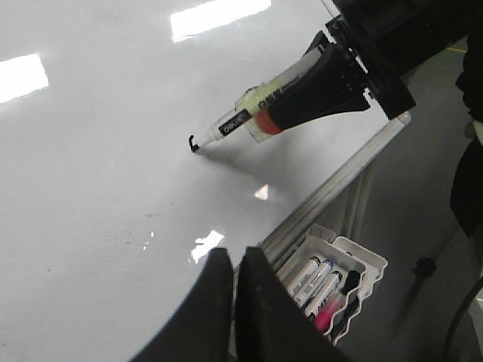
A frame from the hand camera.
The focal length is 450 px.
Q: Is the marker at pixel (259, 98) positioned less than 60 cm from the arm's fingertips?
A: yes
